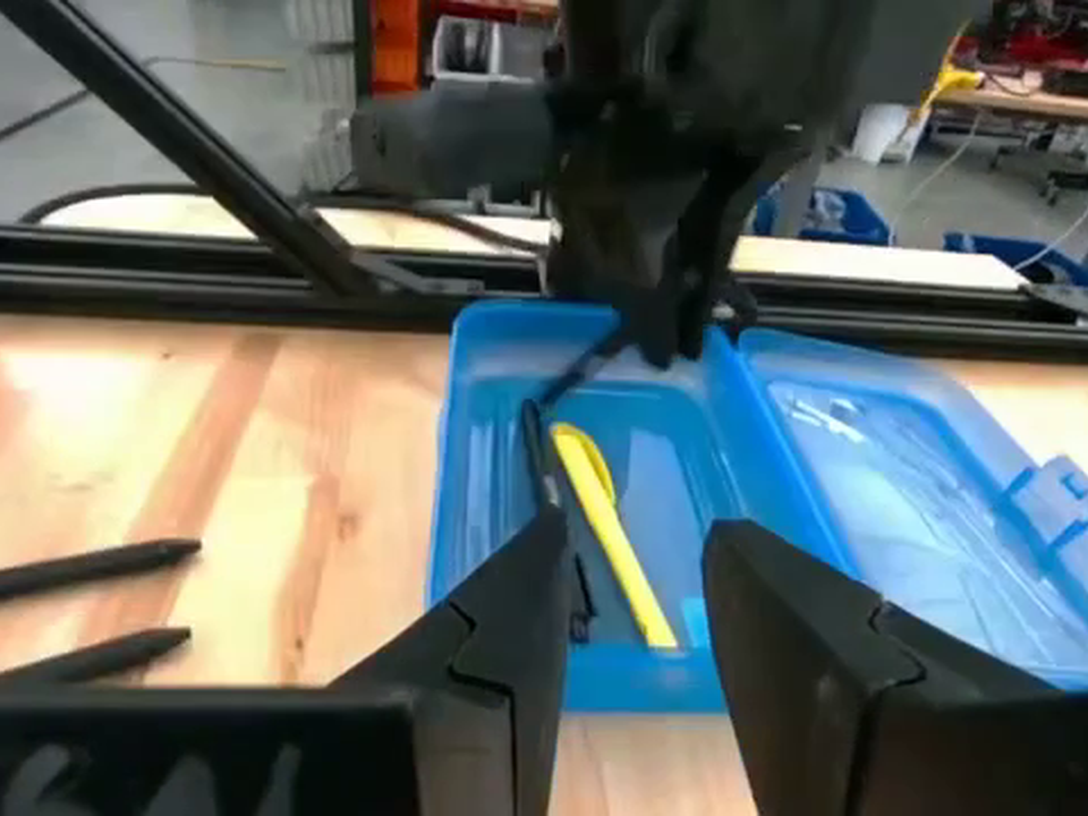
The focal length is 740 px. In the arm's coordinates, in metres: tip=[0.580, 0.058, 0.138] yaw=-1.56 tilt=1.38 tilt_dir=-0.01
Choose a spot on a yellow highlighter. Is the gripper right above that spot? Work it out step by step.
Yellow highlighter: at (581, 454)
Spot straight below the gripper: below the picture
Error right in the picture ≈ 0.007 m
Error up in the picture ≈ 0.180 m
Picture right, in the arm's axes = (cos(yaw), sin(yaw)) = (cos(-1.56), sin(-1.56)) = (0.011, -1.000)
Picture up, in the arm's axes = (-sin(yaw), cos(yaw)) = (1.000, 0.011)
Move = error right × picture right + error up × picture up = 0.007 × (0.011, -1.000) + 0.180 × (1.000, 0.011) = (0.180, -0.005) m
Target = tip + move = (0.580, 0.058) + (0.180, -0.005) = (0.760, 0.053) m
Length of the move = √(0.180² + (-0.005)²) = 0.180 m
Lined up (within 0.02 m)? 0.180 ≥ 0.02, so no
